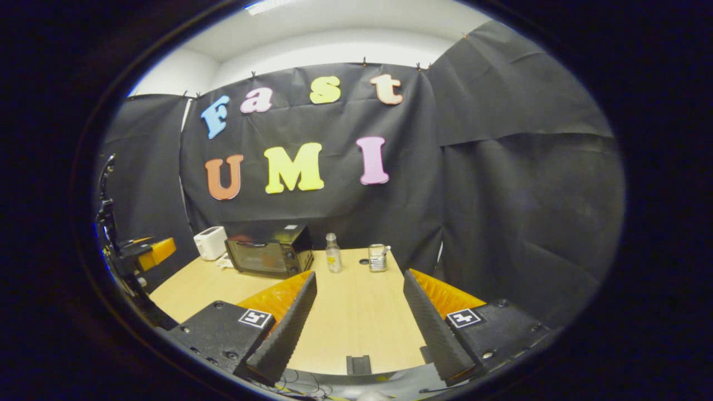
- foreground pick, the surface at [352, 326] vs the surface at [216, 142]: the surface at [352, 326]
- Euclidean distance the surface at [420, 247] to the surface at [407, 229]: 17 cm
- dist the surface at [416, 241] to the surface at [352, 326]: 77 cm
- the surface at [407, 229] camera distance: 102 cm
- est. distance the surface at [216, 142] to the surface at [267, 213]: 66 cm
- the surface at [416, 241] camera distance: 103 cm
